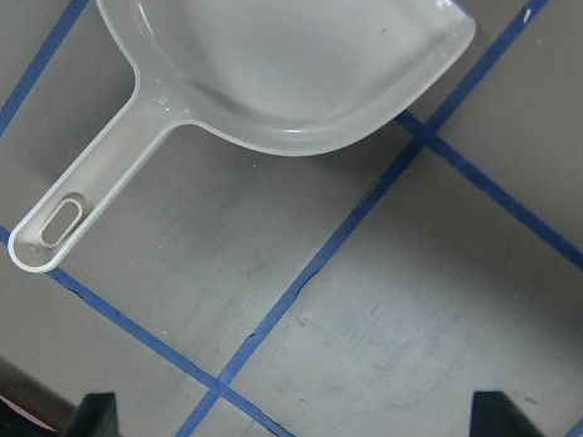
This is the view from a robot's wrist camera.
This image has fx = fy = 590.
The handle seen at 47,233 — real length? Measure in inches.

approximately 5.0 in

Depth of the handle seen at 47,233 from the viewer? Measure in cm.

approximately 32.9 cm

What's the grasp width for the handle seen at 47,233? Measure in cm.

approximately 2.8 cm

